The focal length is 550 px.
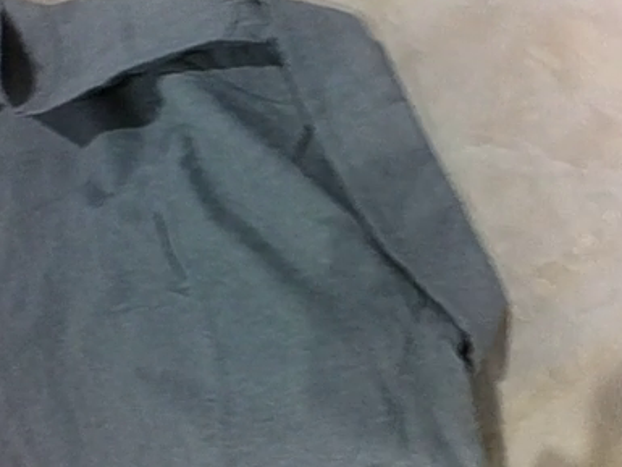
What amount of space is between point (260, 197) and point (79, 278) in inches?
4.20

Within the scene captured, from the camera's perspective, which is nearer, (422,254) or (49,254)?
(422,254)

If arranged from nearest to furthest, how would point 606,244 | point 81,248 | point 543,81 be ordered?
1. point 606,244
2. point 543,81
3. point 81,248

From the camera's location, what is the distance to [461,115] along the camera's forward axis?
0.226m

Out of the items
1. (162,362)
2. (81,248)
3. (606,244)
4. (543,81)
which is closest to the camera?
(606,244)

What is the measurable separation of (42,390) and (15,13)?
8.66 inches

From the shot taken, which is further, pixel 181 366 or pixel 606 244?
pixel 181 366

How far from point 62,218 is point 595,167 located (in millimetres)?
257

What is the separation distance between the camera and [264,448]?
0.209m

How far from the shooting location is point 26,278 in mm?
270

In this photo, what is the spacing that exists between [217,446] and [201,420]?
0.014 meters

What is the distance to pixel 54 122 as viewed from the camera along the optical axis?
27.9 centimetres

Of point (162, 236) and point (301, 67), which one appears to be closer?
point (301, 67)

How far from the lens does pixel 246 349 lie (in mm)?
223

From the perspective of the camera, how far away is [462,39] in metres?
0.232

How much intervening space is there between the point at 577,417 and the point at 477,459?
0.043 metres

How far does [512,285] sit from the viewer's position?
205 millimetres

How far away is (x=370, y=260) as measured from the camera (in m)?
0.215

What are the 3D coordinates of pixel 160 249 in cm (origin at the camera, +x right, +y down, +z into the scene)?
(-6.9, 0.8, 24.8)

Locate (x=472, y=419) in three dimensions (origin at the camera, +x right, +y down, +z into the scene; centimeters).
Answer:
(5.9, 6.8, 18.7)

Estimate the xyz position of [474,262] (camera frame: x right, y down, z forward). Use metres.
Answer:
(0.063, 0.011, 0.205)

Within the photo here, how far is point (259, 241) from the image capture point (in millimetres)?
225

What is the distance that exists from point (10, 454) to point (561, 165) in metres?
0.305
